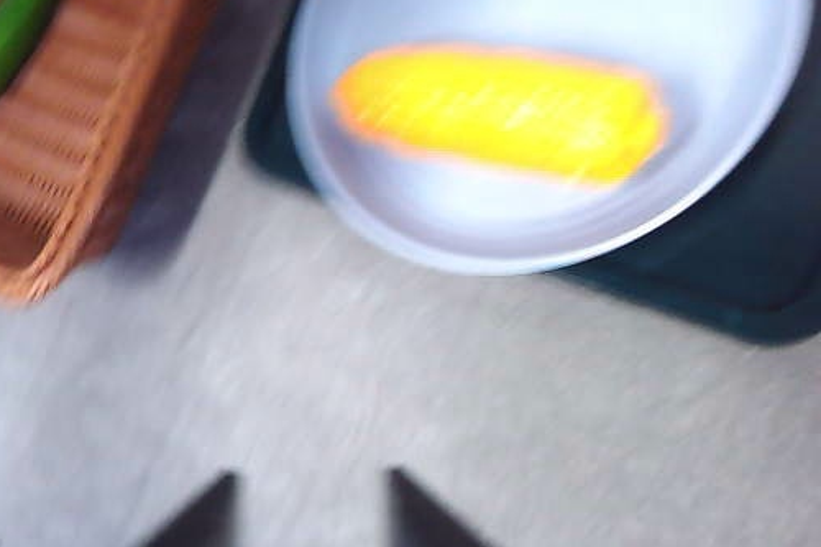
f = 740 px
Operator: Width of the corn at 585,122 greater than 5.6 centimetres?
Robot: no
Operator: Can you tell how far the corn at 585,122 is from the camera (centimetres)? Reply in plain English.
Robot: The range from the camera to the corn at 585,122 is 26.2 centimetres.
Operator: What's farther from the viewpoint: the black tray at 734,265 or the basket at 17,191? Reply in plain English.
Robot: Comparing the basket at 17,191 and the black tray at 734,265, the more distant object is the basket.
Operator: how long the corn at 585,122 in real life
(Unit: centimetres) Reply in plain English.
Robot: The overall length of the corn at 585,122 works out to 13.1 centimetres.
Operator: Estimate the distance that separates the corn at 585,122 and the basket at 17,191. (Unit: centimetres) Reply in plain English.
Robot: The distance separating the corn at 585,122 and the basket at 17,191 is roughly 32.2 centimetres.
